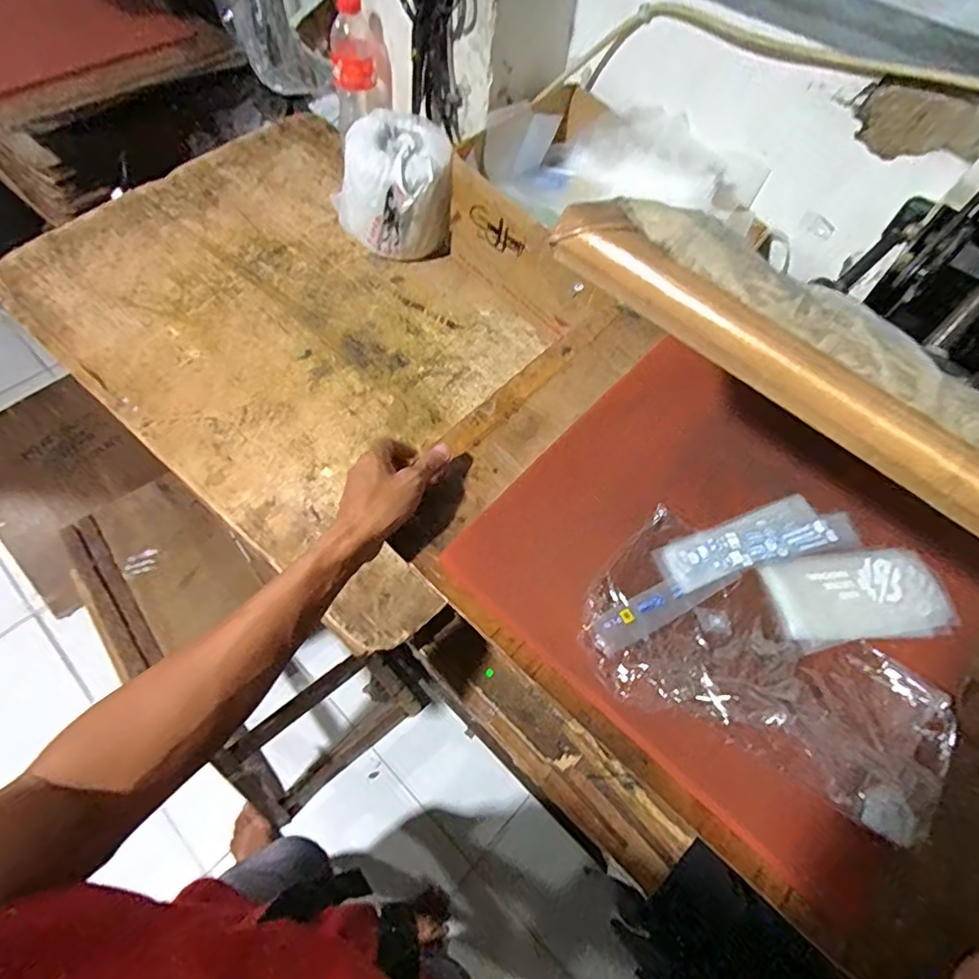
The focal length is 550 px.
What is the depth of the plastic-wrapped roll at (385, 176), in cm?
82.1
